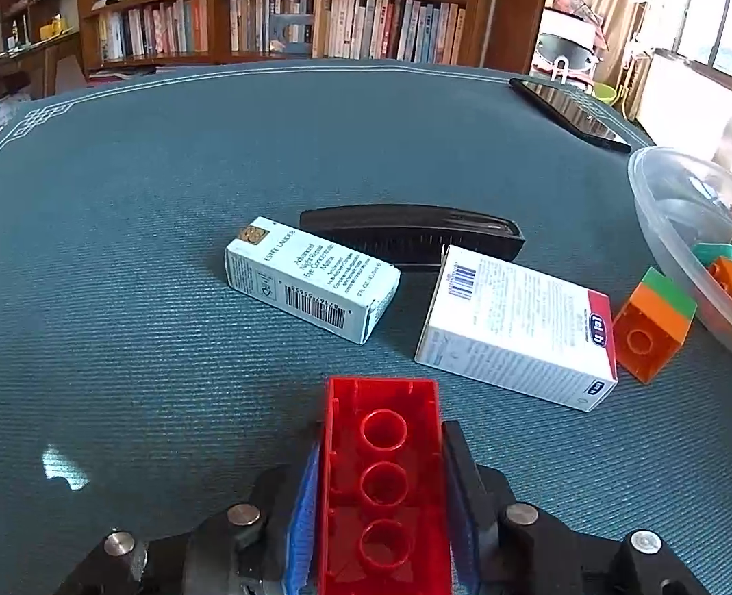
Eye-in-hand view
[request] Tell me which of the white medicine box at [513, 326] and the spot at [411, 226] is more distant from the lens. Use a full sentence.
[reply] Ranking the white medicine box at [513, 326] and the spot at [411, 226] by depth, the farther comes out as the spot at [411, 226].
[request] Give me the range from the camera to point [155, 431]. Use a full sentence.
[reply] By my estimate, point [155, 431] is 12.7 cm from the camera.
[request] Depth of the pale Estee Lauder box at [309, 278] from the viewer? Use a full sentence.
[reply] Measured from the camera, the pale Estee Lauder box at [309, 278] is 15.2 cm away.
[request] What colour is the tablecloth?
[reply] The tablecloth is a dark blue-green.
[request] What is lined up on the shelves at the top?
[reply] Rows of books.
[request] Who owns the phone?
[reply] Can't tell from the photo.
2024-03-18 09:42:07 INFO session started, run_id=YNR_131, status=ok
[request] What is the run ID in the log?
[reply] The run ID is YNR_131.
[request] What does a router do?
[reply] Forwards data between networks.
